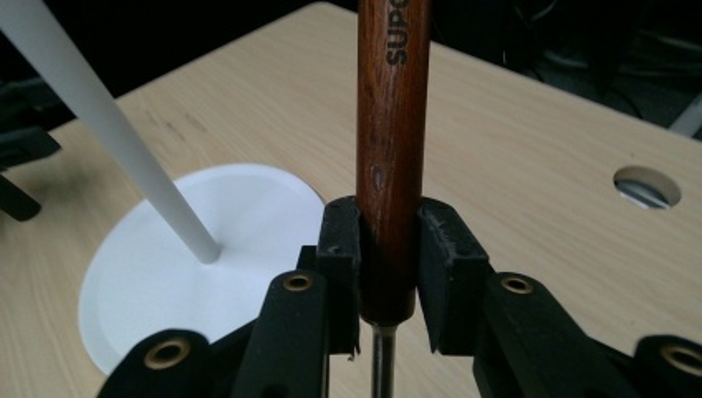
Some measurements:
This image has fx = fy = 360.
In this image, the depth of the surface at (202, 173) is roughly 359 millimetres.
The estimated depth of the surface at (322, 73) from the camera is 474 millimetres.
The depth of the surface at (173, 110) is 460 millimetres.
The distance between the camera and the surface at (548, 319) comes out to 61 millimetres.
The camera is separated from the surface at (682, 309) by 244 millimetres.
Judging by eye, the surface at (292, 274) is 73 millimetres from the camera.
